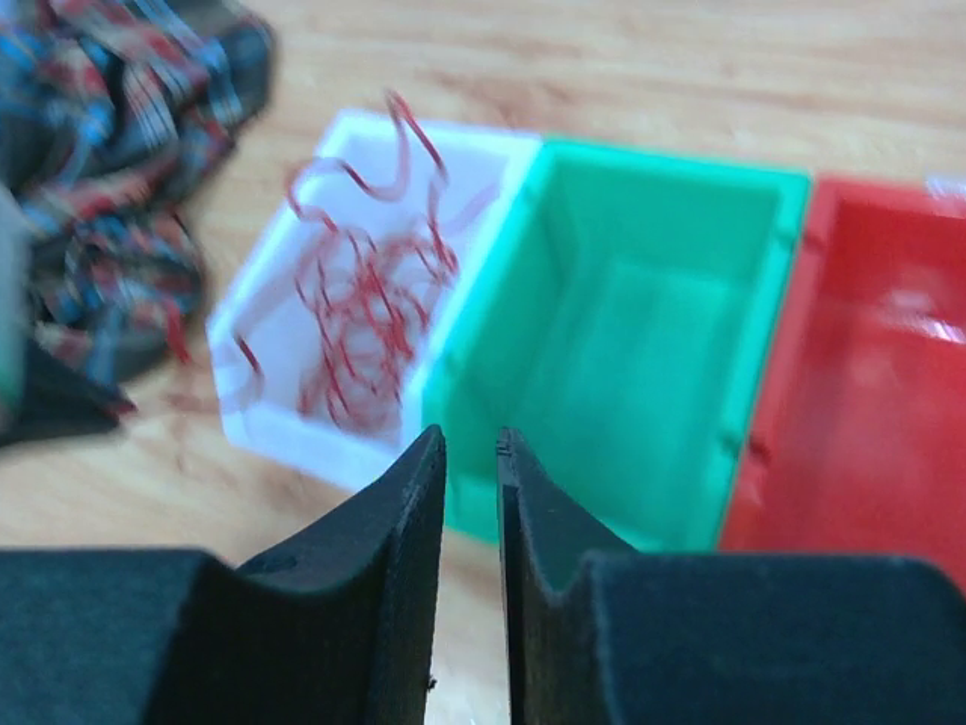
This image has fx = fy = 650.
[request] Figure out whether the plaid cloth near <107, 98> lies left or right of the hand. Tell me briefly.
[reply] Easy: left.
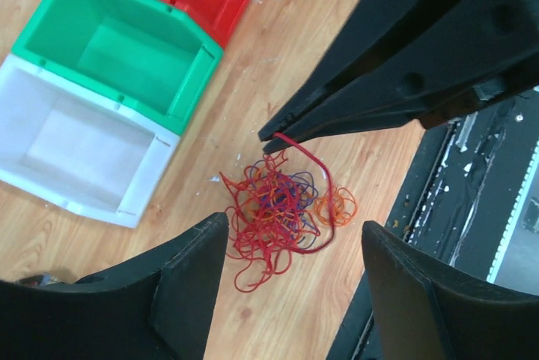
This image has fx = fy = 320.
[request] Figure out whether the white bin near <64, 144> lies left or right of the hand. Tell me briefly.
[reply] Easy: left.
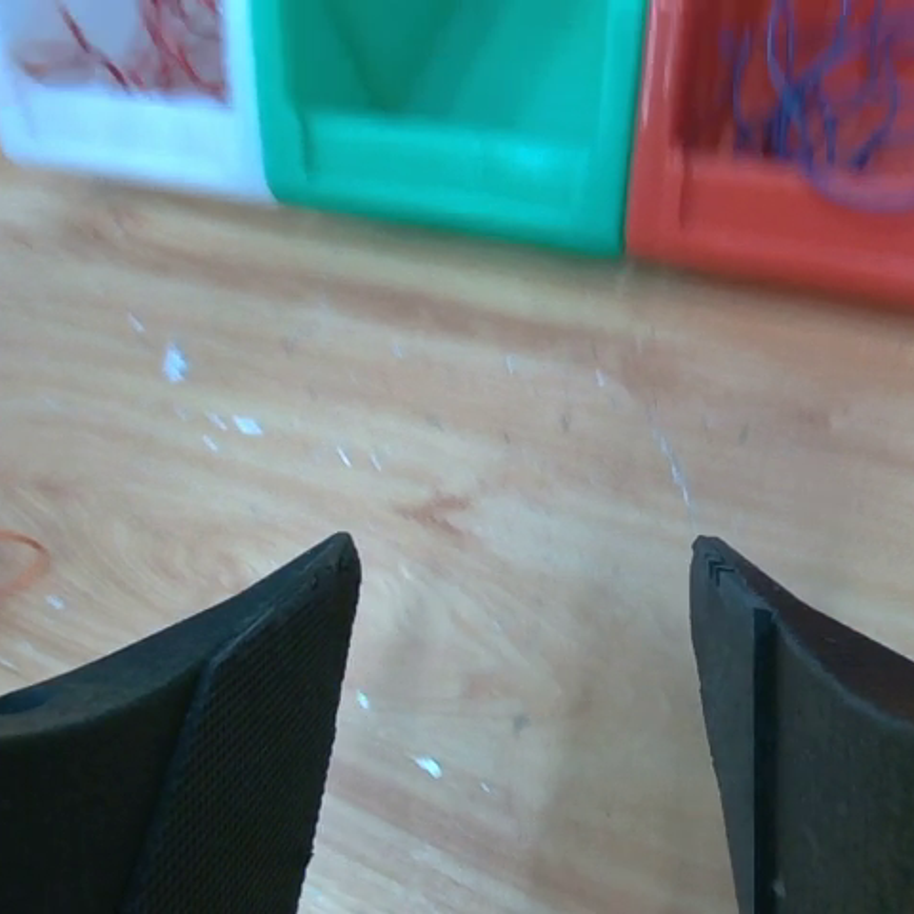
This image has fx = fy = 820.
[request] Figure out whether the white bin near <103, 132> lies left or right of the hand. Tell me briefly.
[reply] Easy: left.
